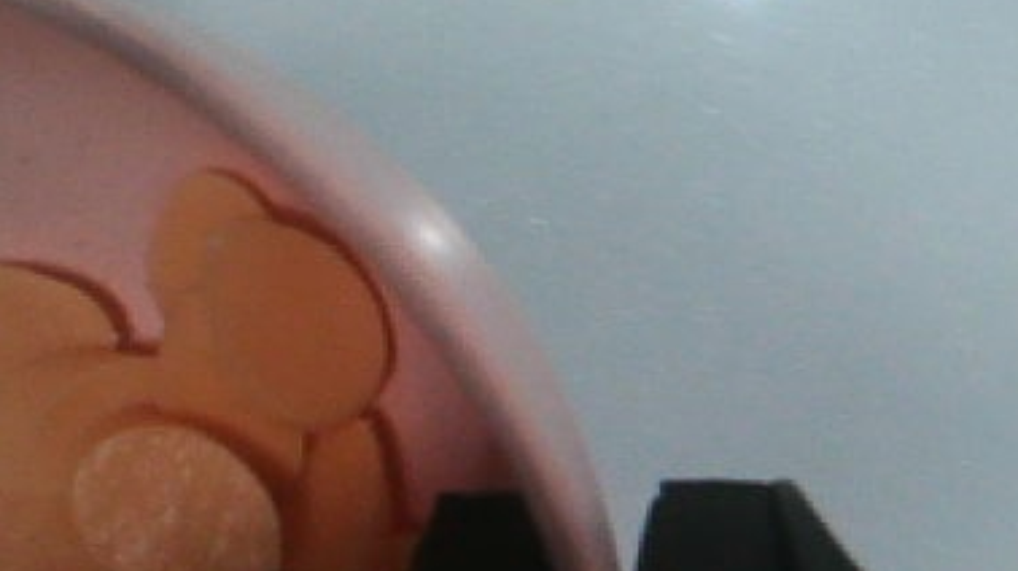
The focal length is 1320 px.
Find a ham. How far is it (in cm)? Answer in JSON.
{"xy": [141, 510], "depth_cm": 14.0}
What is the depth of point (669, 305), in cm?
29.9
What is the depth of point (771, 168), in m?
0.308
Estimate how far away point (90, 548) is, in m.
0.141
